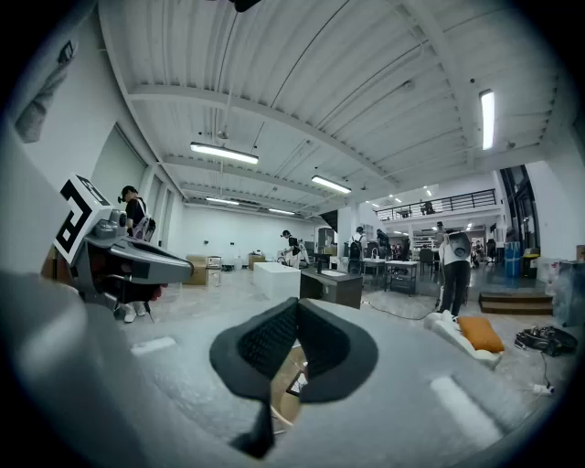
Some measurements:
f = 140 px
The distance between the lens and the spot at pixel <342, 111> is 151 centimetres.
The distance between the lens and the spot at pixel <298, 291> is 287 centimetres.
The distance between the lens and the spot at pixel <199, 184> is 398 centimetres.
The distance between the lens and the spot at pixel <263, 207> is 557 centimetres.
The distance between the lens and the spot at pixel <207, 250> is 503 centimetres.
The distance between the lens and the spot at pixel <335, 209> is 551 centimetres.
